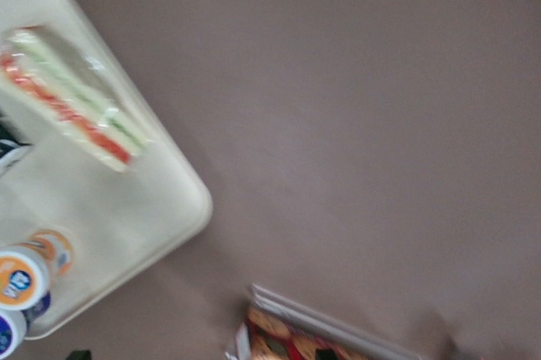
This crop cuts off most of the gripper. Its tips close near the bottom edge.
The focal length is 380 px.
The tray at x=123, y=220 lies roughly 269 millimetres from the fingertips.
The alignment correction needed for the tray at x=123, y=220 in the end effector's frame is 105 millimetres to the left and 25 millimetres up.
